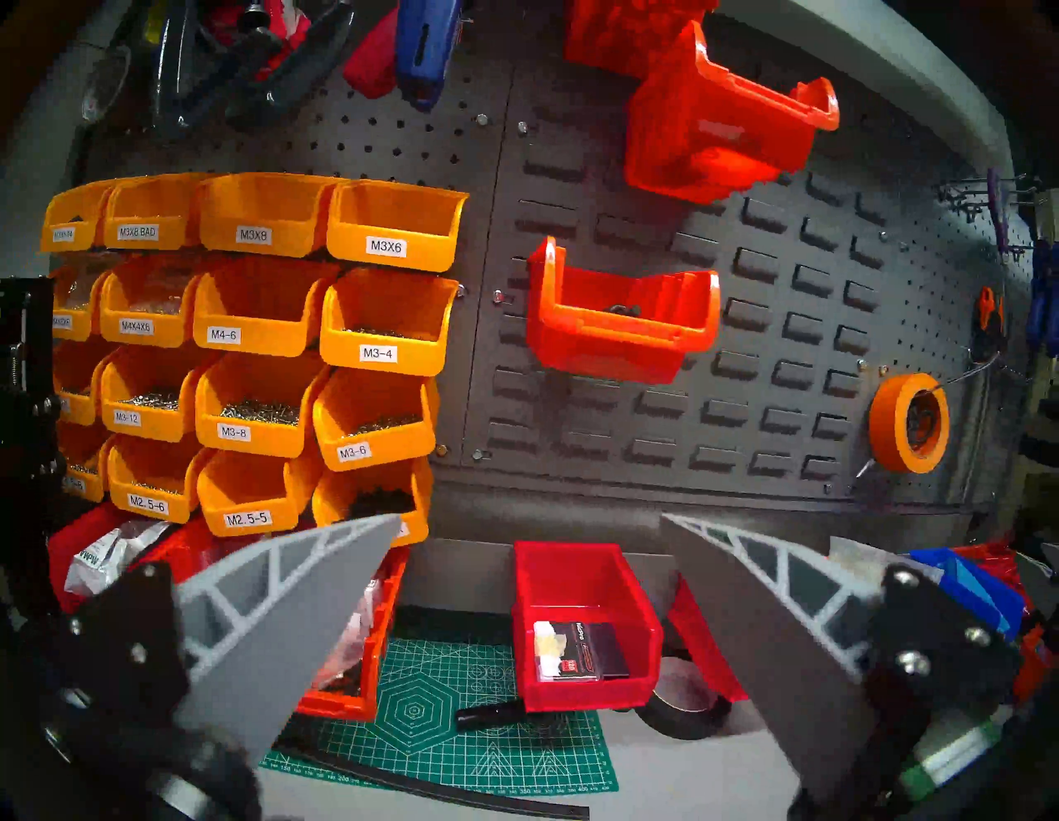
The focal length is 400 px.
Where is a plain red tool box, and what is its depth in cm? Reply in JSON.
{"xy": [573, 573], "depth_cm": 39.4}
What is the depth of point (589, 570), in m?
0.395
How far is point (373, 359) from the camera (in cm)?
28.0
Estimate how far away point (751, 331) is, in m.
0.390
